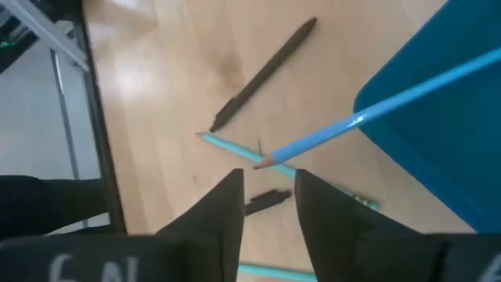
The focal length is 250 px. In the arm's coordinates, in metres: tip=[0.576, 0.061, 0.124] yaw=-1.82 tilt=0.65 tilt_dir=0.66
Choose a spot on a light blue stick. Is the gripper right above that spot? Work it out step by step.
Light blue stick: at (381, 108)
Going straight down, the gripper lands at: (336, 164)
Error right in the image ≈ 0.038 m
Error up in the image ≈ 0.037 m
Image right, in the arm's axes = (cos(yaw), sin(yaw)) = (cos(-1.82), sin(-1.82)) = (-0.247, -0.969)
Image up, in the arm's axes = (-sin(yaw), cos(yaw)) = (0.969, -0.247)
Move = error right × image right + error up × image up = 0.038 × (-0.247, -0.969) + 0.037 × (0.969, -0.247) = (0.026, -0.046) m
Target = tip + move = (0.576, 0.061) + (0.026, -0.046) = (0.602, 0.015) m
Distance to move = √(0.026² + (-0.046)²) = 0.053 m
Lined up (within 0.02 m)? 0.053 ≥ 0.02, so no
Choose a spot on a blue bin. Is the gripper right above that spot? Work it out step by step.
Blue bin: at (439, 135)
Going straight down, the gripper lands at: (336, 164)
Error right in the image ≈ 0.072 m
Error up in the image ≈ 0.024 m
Image right, in the arm's axes = (cos(yaw), sin(yaw)) = (cos(-1.82), sin(-1.82)) = (-0.247, -0.969)
Image up, in the arm's axes = (-sin(yaw), cos(yaw)) = (0.969, -0.247)
Move = error right × image right + error up × image up = 0.072 × (-0.247, -0.969) + 0.024 × (0.969, -0.247) = (0.005, -0.076) m
Target = tip + move = (0.576, 0.061) + (0.005, -0.076) = (0.581, -0.015) m
Distance to move = √(0.005² + (-0.076)²) = 0.076 m
Lined up (within 0.02 m)? 0.076 ≥ 0.02, so no
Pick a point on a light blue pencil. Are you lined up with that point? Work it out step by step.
Light blue pencil: at (233, 148)
Going straight down, the gripper lands at: (336, 164)
Error right in the image ≈ -0.103 m
Error up in the image ≈ 0.013 m
Image right, in the arm's axes = (cos(yaw), sin(yaw)) = (cos(-1.82), sin(-1.82)) = (-0.247, -0.969)
Image up, in the arm's axes = (-sin(yaw), cos(yaw)) = (0.969, -0.247)
Move = error right × image right + error up × image up = -0.103 × (-0.247, -0.969) + 0.013 × (0.969, -0.247) = (0.038, 0.097) m
Target = tip + move = (0.576, 0.061) + (0.038, 0.097) = (0.614, 0.158) m
Distance to move = √(0.038² + 0.097²) = 0.104 m
Lined up (within 0.02 m)? 0.104 ≥ 0.02, so no
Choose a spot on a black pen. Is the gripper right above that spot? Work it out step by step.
Black pen: at (237, 101)
Going straight down, the gripper lands at: (336, 164)
Error right in the image ≈ -0.096 m
Error up in the image ≈ 0.060 m
Image right, in the arm's axes = (cos(yaw), sin(yaw)) = (cos(-1.82), sin(-1.82)) = (-0.247, -0.969)
Image up, in the arm's axes = (-sin(yaw), cos(yaw)) = (0.969, -0.247)
Move = error right × image right + error up × image up = -0.096 × (-0.247, -0.969) + 0.060 × (0.969, -0.247) = (0.082, 0.078) m
Target = tip + move = (0.576, 0.061) + (0.082, 0.078) = (0.658, 0.139) m
Distance to move = √(0.082² + 0.078²) = 0.113 m
Lined up (within 0.02 m)? 0.113 ≥ 0.02, so no
